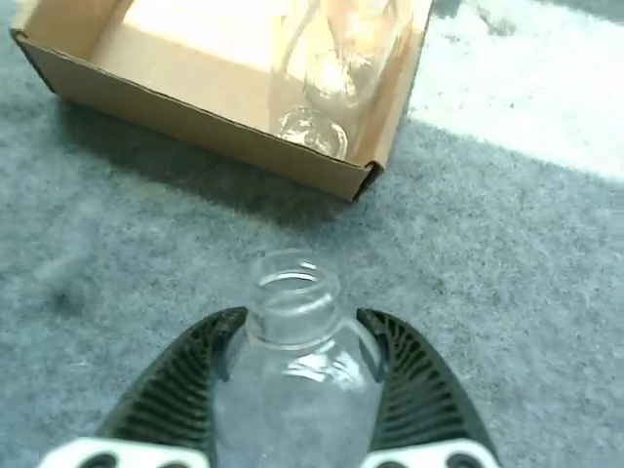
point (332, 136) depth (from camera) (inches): 8.7
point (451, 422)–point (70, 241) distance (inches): 6.8
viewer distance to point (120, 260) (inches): 7.5
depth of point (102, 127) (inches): 8.1
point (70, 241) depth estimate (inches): 7.4
